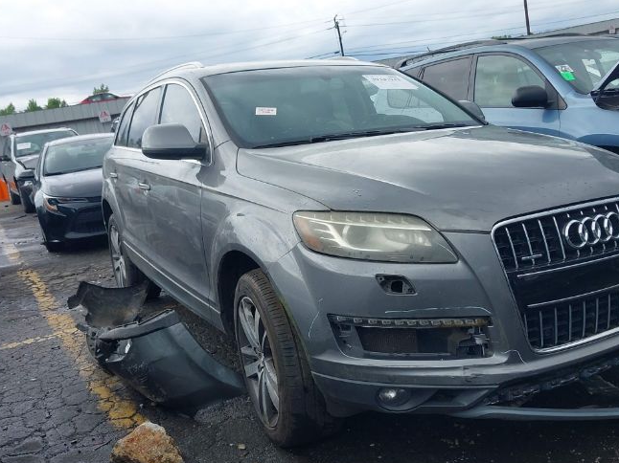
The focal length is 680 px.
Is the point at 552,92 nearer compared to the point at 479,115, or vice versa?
the point at 479,115

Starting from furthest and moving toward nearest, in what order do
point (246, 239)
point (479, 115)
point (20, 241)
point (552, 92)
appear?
point (20, 241) > point (552, 92) > point (479, 115) > point (246, 239)

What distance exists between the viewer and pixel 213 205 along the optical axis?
330 cm

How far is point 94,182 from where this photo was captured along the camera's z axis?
8.95m

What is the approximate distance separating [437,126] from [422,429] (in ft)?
5.39

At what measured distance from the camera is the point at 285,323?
270 centimetres

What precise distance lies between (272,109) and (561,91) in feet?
9.27

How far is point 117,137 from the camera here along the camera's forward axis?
5710 mm

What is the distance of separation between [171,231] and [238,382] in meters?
1.01

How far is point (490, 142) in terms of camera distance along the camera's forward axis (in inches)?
125

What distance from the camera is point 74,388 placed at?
408cm

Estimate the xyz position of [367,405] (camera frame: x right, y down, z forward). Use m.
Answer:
(0.22, 0.65, 2.50)

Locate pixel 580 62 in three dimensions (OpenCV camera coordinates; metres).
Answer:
(2.28, -1.42, 5.70)

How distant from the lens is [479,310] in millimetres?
2329

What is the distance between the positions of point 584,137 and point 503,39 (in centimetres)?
185

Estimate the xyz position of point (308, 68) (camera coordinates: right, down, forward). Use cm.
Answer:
(-1, -99, 415)

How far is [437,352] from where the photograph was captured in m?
2.39

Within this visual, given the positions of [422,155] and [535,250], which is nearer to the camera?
[535,250]

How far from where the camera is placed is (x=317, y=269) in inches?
98.1

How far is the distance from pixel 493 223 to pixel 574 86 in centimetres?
349

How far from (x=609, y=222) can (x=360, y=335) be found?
3.42ft

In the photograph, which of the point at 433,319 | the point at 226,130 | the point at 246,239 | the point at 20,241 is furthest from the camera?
the point at 20,241

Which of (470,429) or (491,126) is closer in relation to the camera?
(470,429)
